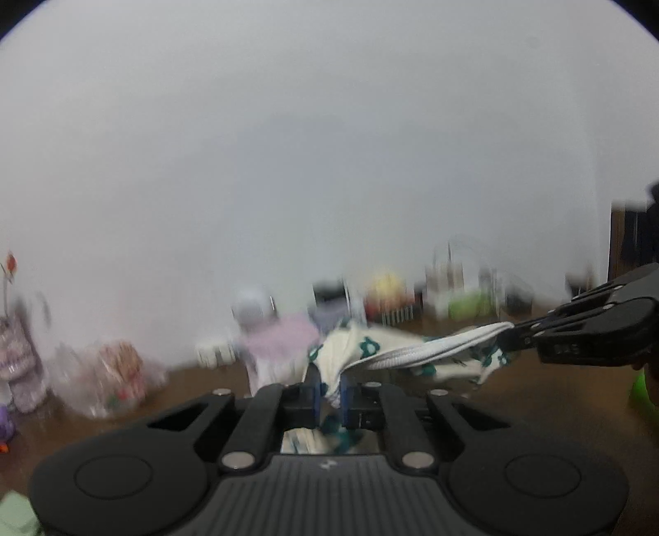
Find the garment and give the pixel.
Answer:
(396, 351)

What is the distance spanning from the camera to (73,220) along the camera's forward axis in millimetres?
480

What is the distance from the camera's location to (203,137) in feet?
1.678

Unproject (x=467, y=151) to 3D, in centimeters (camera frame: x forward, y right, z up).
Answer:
(61.7, 31.7, 33.5)

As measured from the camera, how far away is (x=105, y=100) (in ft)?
1.387

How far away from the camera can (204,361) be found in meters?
0.570

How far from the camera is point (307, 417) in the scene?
0.099m

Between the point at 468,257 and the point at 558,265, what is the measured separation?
0.326 m

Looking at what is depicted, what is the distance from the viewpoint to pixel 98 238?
1.655 feet

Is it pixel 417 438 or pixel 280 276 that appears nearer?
pixel 417 438

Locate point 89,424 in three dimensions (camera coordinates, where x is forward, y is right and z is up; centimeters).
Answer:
(36.8, -40.9, -21.7)

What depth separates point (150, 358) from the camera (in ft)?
1.919

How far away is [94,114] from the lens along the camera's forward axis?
426mm

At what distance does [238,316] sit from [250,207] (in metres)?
0.215

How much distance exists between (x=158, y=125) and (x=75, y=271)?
360mm

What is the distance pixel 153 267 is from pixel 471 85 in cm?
85.2

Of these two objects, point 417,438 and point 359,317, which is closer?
point 417,438
